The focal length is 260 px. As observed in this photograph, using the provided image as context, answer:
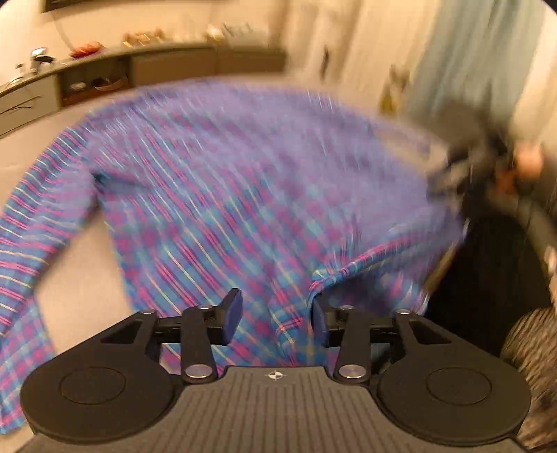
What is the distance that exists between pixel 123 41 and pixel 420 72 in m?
2.18

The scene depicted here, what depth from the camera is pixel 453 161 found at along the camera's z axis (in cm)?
31.2

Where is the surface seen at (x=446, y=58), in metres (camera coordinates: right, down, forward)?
(1.226, -1.293, 1.267)

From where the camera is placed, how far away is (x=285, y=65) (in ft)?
5.75

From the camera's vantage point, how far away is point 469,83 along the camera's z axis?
1.25 metres

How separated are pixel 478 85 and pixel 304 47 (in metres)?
1.42

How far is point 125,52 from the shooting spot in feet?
3.54

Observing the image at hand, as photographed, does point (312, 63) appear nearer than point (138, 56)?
No

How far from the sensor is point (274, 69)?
5.693 ft

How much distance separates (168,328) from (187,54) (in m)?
1.77

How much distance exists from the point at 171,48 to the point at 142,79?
0.892 feet

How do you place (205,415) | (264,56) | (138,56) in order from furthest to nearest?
1. (264,56)
2. (138,56)
3. (205,415)

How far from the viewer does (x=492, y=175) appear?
0.847ft

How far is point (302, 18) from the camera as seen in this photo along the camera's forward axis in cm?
158.5

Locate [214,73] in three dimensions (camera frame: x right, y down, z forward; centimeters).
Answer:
(-43.9, -110.3, 148.8)

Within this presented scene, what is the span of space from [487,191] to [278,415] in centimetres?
37.5

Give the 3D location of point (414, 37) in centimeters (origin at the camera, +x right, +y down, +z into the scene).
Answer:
(106.4, -155.2, 139.6)

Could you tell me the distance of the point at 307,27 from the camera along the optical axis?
163.0 centimetres

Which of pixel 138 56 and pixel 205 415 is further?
pixel 138 56

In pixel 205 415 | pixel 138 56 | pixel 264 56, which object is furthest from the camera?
pixel 264 56

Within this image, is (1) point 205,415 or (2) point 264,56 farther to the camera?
(2) point 264,56

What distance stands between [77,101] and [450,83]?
8.252ft

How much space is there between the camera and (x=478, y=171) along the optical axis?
0.860ft
